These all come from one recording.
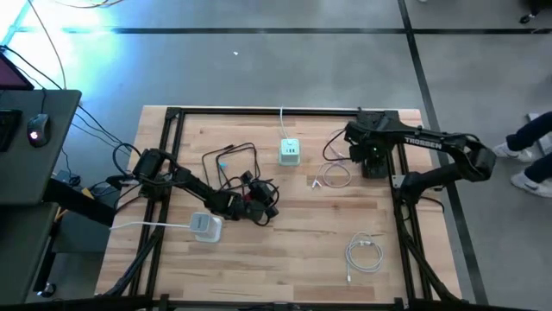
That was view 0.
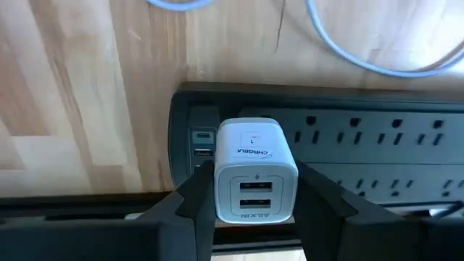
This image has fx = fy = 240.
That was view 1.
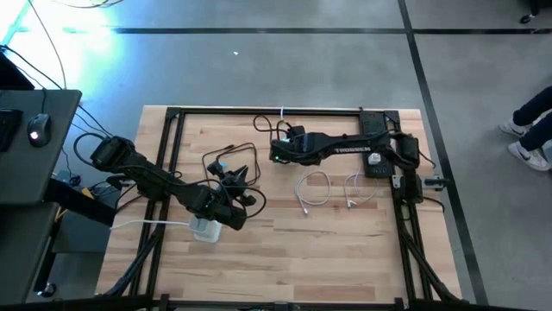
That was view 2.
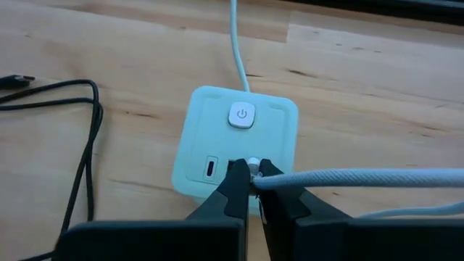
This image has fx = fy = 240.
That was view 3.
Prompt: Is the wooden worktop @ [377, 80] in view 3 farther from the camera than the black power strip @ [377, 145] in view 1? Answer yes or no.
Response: Yes.

